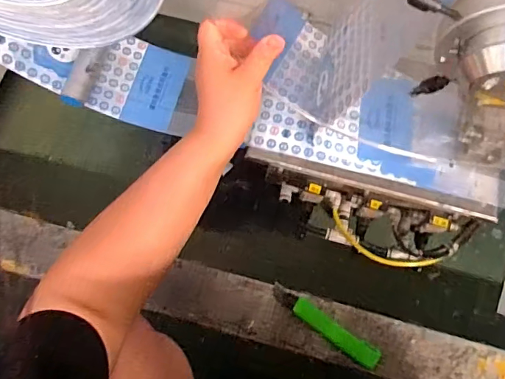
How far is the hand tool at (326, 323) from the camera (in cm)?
64.6
